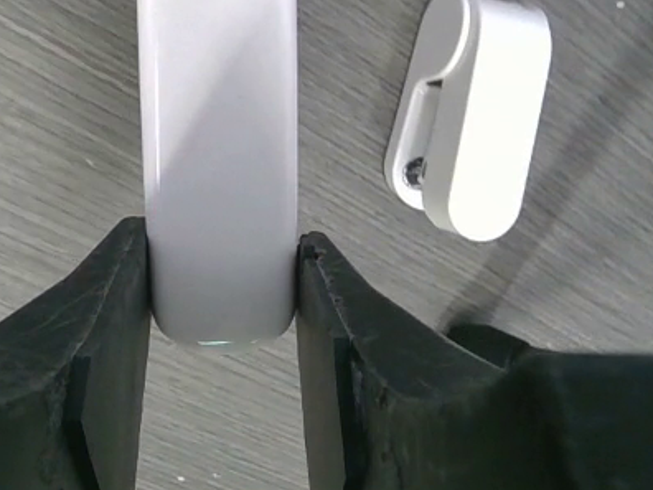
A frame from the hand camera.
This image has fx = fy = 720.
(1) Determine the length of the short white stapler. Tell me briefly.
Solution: About 6.3 cm, I think.
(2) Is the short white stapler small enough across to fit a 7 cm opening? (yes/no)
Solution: yes
